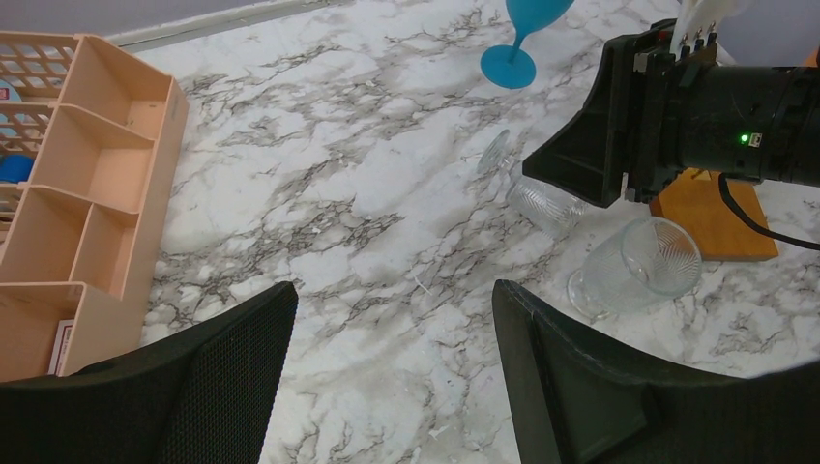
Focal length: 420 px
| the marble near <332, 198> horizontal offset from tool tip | left: 7.8 cm |
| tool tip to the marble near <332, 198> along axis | 23.7 cm |
